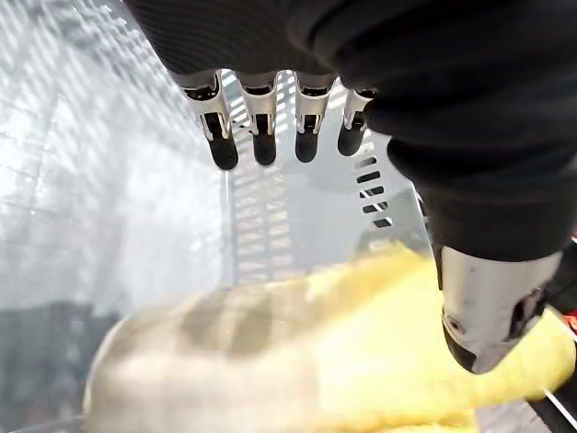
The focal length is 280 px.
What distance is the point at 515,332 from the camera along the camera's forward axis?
0.254 feet

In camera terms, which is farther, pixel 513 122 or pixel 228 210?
pixel 228 210

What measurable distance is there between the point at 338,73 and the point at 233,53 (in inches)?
1.24

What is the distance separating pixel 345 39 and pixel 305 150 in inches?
4.68

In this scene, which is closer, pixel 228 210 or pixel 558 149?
pixel 558 149

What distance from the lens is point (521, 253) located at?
6.1cm

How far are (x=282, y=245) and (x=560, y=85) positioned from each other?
10.28 inches

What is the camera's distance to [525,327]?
0.249ft

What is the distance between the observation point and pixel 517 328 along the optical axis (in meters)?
0.076

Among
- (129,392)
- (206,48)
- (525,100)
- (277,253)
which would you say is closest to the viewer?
(525,100)

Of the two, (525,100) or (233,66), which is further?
(233,66)

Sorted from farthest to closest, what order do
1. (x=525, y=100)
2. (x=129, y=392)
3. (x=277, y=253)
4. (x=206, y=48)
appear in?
(x=277, y=253)
(x=129, y=392)
(x=206, y=48)
(x=525, y=100)

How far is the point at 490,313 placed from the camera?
0.246 feet

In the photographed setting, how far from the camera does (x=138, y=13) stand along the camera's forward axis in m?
0.070

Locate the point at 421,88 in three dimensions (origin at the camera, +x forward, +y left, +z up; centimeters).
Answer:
(5.1, -2.4, 2.3)

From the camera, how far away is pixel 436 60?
46 mm

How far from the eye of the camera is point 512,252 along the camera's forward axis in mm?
61

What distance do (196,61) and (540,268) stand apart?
10.3 centimetres

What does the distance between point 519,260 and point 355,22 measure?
0.061 metres

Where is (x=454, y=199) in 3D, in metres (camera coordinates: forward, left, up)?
(0.060, -0.036, 0.004)

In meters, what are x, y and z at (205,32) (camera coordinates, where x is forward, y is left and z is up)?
(0.071, 0.020, 0.045)

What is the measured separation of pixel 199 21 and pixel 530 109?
0.070m

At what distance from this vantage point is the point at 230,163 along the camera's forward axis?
0.166m
